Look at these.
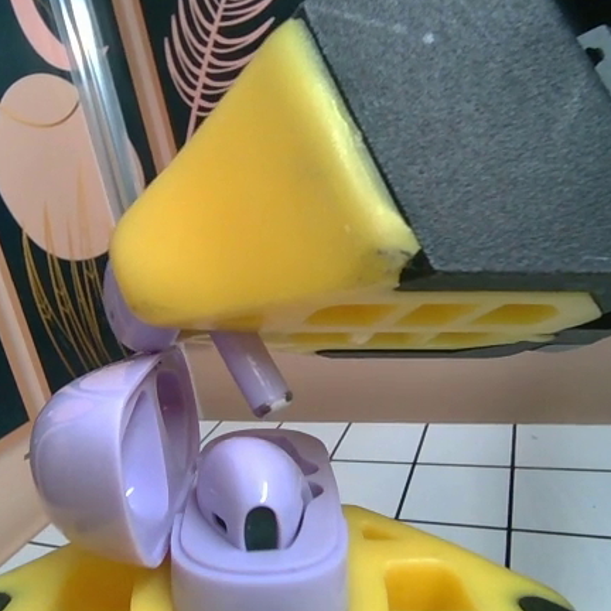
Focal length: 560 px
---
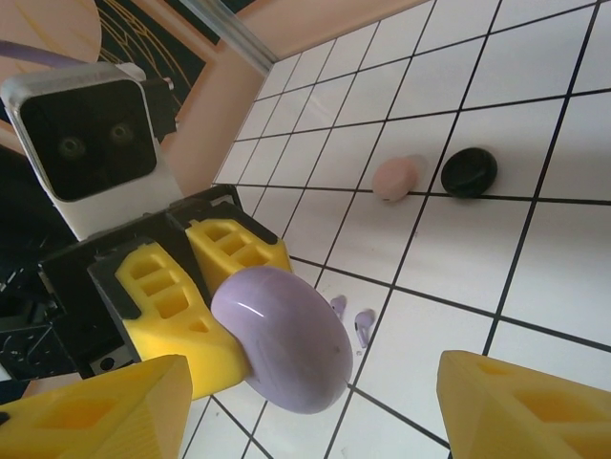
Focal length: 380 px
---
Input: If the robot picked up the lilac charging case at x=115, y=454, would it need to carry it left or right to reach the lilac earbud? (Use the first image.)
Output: right
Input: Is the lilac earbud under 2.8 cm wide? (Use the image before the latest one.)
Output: yes
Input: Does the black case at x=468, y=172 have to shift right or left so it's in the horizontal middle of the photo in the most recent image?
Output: left
